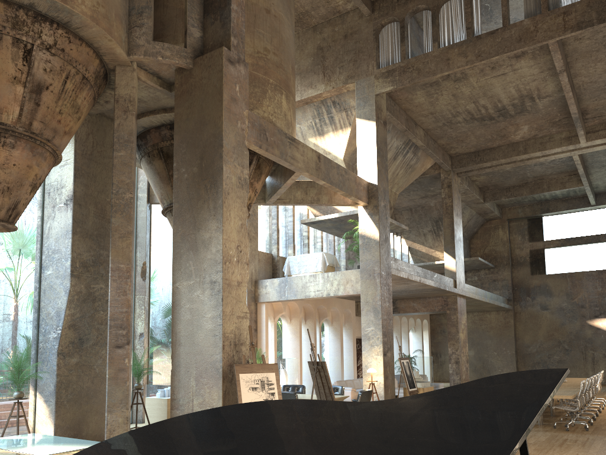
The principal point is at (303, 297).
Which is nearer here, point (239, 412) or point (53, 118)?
point (239, 412)

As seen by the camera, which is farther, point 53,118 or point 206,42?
point 206,42

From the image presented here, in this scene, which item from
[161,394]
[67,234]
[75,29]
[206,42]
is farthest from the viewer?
[161,394]

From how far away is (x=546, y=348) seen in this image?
26.8 meters

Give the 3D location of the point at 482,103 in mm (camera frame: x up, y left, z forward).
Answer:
(6057, -5598, 16262)

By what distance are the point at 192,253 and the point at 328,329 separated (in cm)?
5225

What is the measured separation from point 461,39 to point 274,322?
994 centimetres

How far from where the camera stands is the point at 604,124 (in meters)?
17.7

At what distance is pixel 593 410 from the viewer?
43.3 feet

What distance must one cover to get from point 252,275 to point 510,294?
16.8 m

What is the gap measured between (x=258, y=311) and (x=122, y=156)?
353 inches

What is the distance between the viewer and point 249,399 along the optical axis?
7.39 meters

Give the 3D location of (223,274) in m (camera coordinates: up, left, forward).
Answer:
(0.36, 1.19, 7.77)

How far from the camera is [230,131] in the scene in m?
8.15

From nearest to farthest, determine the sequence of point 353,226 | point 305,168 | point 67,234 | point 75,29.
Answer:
1. point 75,29
2. point 67,234
3. point 305,168
4. point 353,226

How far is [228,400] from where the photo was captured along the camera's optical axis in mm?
7673

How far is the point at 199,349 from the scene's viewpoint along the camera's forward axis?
790 centimetres

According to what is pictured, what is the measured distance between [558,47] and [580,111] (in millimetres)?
5260

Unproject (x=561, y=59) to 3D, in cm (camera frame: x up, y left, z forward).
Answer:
(589, -641, 1287)

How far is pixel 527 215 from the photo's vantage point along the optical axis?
27542 mm

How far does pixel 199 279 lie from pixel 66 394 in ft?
12.6

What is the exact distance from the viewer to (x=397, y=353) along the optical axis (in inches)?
1005

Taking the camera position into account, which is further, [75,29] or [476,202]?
[476,202]
